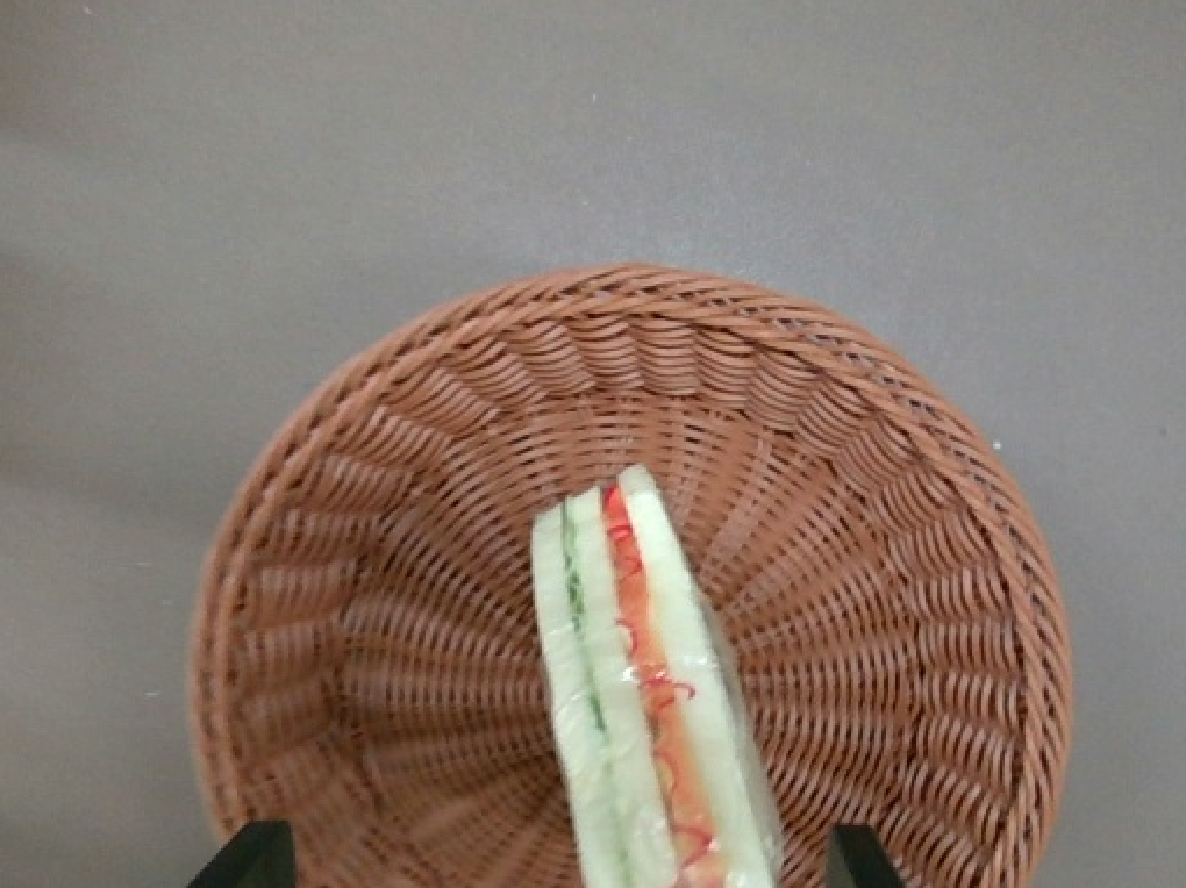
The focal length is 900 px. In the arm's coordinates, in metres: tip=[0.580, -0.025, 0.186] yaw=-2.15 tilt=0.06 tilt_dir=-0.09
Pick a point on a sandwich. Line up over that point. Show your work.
Sandwich: at (640, 700)
Going straight down, the gripper lands at: (599, 696)
Offset right in the picture: about 0.011 m
Offset up in the picture: about -0.001 m
Picture right, in the arm's axes = (cos(yaw), sin(yaw)) = (cos(-2.15), sin(-2.15)) = (-0.547, -0.837)
Picture up, in the arm's axes = (-sin(yaw), cos(yaw)) = (0.837, -0.547)
Move = offset right * picture right + offset up * picture up = 0.011 * (-0.547, -0.837) + (-0.001) * (0.837, -0.547) = (-0.007, -0.009) m
Target = tip + move = (0.580, -0.025) + (-0.007, -0.009) = (0.573, -0.034) m
Length of the move = sqrt((-0.007)^2 + (-0.009)^2) = 0.011 m
Lined up before moving (within 0.02 m)? 0.011 < 0.02, so yes
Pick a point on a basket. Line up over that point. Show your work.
Basket: at (861, 514)
Going straight down, the gripper lands at: (599, 696)
Offset right in the picture: about 0.092 m
Offset up in the picture: about 0.044 m
Picture right, in the arm's axes = (cos(yaw), sin(yaw)) = (cos(-2.15), sin(-2.15)) = (-0.547, -0.837)
Picture up, in the arm's axes = (-sin(yaw), cos(yaw)) = (0.837, -0.547)
Move = offset right * picture right + offset up * picture up = 0.092 * (-0.547, -0.837) + 0.044 * (0.837, -0.547) = (-0.013, -0.101) m
Target = tip + move = (0.580, -0.025) + (-0.013, -0.101) = (0.567, -0.126) m
Length of the move = sqrt((-0.013)^2 + (-0.101)^2) = 0.102 m
Lined up before moving (within 0.02 m)? 0.102 >= 0.02, so no
